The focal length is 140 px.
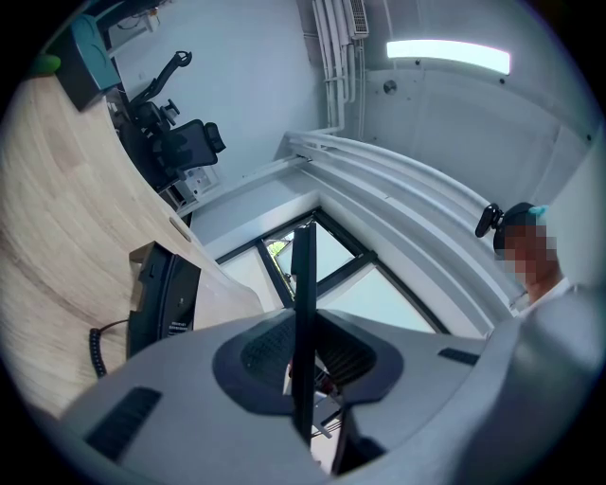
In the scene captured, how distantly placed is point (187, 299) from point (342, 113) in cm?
256.6

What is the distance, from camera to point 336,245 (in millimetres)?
1503

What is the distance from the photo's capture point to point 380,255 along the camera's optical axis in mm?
1185

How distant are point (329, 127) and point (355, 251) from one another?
2.001 meters

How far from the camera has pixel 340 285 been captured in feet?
3.747

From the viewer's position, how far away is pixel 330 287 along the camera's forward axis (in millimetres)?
1094

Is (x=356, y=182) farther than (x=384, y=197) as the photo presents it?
Yes

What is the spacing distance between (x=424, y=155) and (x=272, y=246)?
2330 millimetres

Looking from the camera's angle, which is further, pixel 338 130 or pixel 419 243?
pixel 338 130

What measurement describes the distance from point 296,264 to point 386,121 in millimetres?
2595

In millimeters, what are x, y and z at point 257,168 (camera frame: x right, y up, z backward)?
(-692, 1090, -1946)

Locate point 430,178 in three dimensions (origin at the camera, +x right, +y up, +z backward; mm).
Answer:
(774, 381, -660)

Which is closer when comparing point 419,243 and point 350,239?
point 419,243

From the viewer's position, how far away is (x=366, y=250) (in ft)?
4.192

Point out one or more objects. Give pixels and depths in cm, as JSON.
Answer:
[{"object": "handset", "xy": [177, 295], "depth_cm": 18.0}]

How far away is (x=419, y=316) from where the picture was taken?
2.879 feet

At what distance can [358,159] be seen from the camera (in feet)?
4.161

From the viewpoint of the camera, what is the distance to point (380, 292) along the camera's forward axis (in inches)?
42.70
